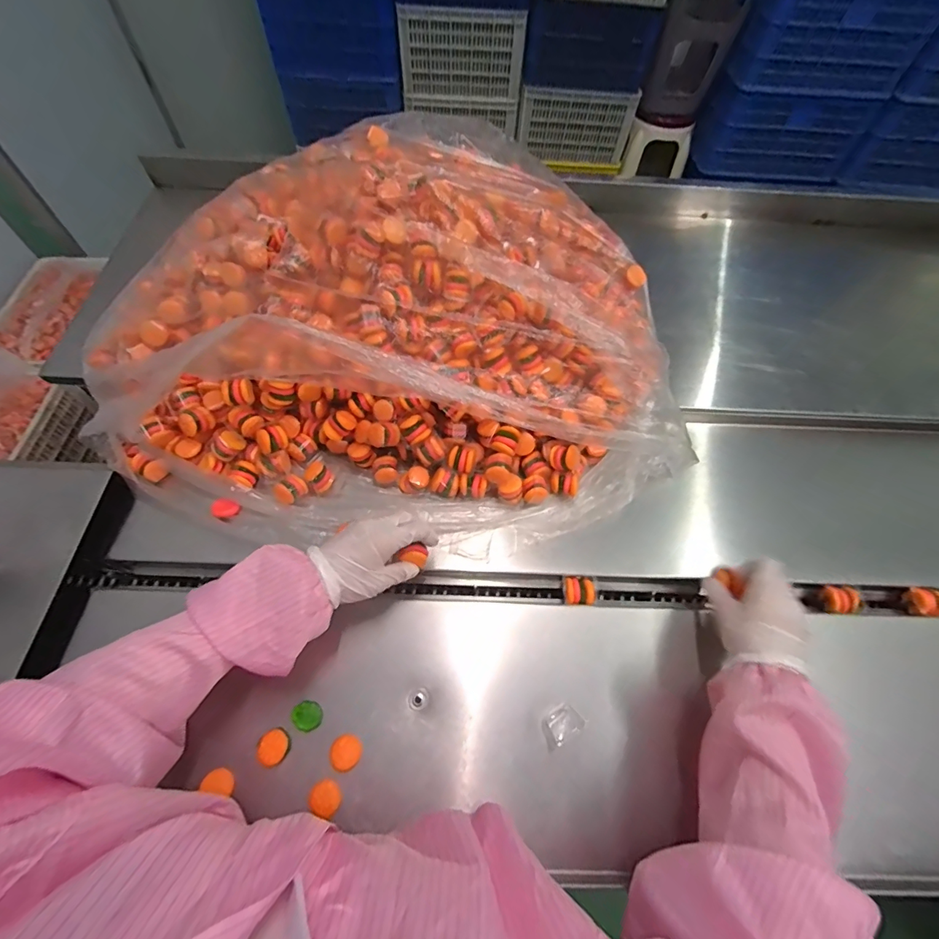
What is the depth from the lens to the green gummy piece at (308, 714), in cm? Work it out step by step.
Edges: (289, 716), (323, 716)
Physical size parallel to the image plane ≈ 3.2 cm
Size in pixels = 323 − 289 = 34 px
Focal length ≈ 430 px
Distance from the camera = focal length × physical size ÷ size in pixels = 430 × 3.2 ÷ 34 = 40.5 cm
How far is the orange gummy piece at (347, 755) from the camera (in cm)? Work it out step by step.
Edges: (345, 733), (345, 772)
Physical size parallel to the image plane ≈ 3.6 cm
Size in pixels = 772 − 733 = 39 px
Distance from the camera = focal length × physical size ÷ size in pixels = 430 × 3.6 ÷ 39 = 39.7 cm
